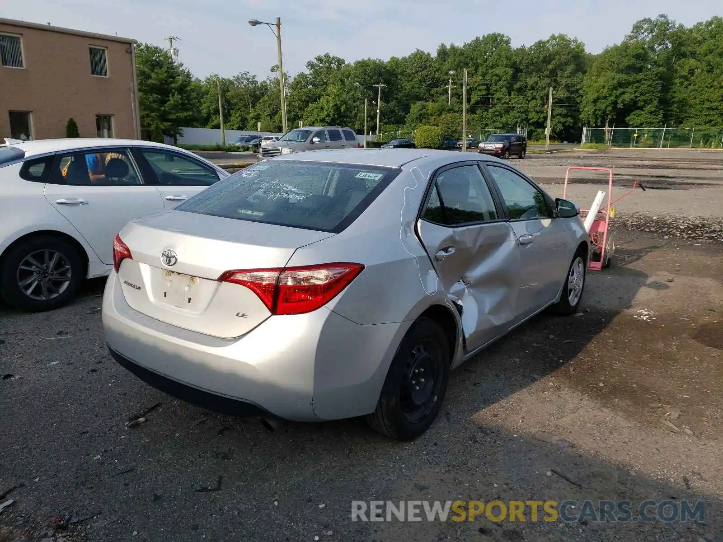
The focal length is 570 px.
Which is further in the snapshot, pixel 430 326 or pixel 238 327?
pixel 430 326

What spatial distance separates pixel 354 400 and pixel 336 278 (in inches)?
24.4

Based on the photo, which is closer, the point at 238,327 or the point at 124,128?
the point at 238,327

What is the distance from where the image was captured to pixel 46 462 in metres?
2.97

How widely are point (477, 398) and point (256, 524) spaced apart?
70.0 inches

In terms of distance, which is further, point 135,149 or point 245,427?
point 135,149

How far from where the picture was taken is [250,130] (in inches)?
2911

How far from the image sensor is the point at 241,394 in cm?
263

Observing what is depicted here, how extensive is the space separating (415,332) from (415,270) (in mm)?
329

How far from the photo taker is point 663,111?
78625mm

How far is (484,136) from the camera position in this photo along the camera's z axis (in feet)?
252

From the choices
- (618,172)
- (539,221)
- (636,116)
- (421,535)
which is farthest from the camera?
(636,116)

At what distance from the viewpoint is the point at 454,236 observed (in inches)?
136

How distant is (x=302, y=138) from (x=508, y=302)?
21.8 m

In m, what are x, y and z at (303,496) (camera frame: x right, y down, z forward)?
(-0.28, 1.08, 2.74)

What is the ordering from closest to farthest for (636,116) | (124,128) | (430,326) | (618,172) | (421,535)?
(421,535) → (430,326) → (618,172) → (124,128) → (636,116)

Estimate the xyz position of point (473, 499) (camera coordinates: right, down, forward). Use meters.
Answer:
(0.54, 1.10, 2.74)

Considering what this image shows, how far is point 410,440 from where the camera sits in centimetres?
320

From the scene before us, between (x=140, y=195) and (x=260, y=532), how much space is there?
13.9ft

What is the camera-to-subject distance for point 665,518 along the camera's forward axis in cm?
263

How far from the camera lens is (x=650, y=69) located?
3115 inches

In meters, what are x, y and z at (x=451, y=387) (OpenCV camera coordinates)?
(0.62, 0.80, 3.94)

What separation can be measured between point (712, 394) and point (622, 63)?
87.8 m
